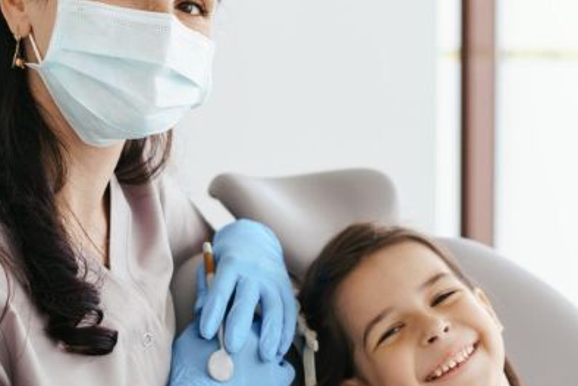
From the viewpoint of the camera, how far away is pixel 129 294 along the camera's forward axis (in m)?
1.31

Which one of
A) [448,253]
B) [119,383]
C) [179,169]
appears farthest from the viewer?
[179,169]

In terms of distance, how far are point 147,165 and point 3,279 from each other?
1.30 ft

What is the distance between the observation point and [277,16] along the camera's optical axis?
217 cm

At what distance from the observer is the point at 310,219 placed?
1.60 meters

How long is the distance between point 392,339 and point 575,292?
43 cm

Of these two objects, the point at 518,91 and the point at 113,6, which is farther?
the point at 113,6

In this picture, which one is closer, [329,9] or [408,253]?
[408,253]

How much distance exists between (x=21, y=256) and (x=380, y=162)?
3.96 feet

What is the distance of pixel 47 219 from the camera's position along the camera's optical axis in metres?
1.22

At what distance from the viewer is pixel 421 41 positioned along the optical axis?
230 centimetres

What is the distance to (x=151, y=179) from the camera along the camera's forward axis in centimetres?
150

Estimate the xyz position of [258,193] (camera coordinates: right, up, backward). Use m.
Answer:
(-0.04, 0.00, -1.58)

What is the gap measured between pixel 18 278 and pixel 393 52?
1.25m

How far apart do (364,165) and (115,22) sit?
1104mm

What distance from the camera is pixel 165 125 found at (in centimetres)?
133

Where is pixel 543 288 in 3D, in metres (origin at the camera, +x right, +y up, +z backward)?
(0.33, -0.12, -1.54)

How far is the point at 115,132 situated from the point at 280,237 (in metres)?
0.34

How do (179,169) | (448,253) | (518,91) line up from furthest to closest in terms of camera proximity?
(179,169)
(448,253)
(518,91)

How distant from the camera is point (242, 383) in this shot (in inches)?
50.3

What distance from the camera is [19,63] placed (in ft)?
4.23

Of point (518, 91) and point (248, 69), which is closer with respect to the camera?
point (518, 91)

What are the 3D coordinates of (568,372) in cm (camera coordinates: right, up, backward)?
(35, -22, -148)
